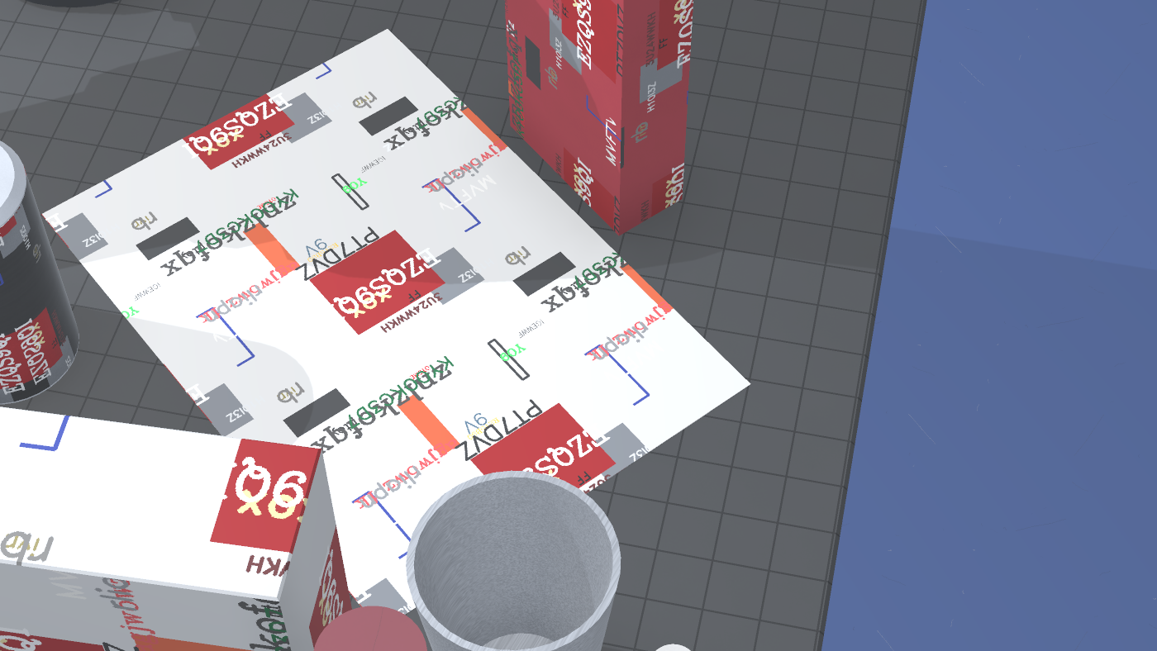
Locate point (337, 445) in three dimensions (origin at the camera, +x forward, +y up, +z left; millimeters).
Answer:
(933, -55, 110)

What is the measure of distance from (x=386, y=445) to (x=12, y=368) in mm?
172

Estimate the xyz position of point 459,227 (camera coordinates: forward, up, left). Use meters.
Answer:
(1.011, 0.049, 0.059)

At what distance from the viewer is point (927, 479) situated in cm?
183.4

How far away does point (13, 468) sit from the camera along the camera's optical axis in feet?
1.959

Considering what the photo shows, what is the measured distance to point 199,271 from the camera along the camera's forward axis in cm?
99.5

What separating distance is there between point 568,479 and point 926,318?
107.7 cm

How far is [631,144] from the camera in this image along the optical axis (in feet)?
3.145

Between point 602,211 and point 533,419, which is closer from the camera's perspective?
point 533,419

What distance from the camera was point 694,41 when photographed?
3.570 feet

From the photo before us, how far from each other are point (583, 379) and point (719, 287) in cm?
8.6

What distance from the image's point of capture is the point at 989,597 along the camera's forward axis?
5.777 feet

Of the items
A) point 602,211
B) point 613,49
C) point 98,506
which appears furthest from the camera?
point 602,211

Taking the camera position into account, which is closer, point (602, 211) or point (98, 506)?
point (98, 506)

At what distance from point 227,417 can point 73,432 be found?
0.339m

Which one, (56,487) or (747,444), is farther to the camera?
(747,444)

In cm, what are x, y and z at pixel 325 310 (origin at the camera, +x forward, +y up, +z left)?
(98.0, 0.7, 12.2)

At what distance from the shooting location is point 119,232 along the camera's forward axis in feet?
3.313

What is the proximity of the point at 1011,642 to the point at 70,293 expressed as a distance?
1008mm

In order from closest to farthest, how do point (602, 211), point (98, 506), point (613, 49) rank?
point (98, 506), point (613, 49), point (602, 211)

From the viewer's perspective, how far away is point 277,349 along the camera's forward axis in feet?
3.171

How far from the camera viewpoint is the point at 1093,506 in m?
1.816

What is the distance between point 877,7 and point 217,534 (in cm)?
62.8
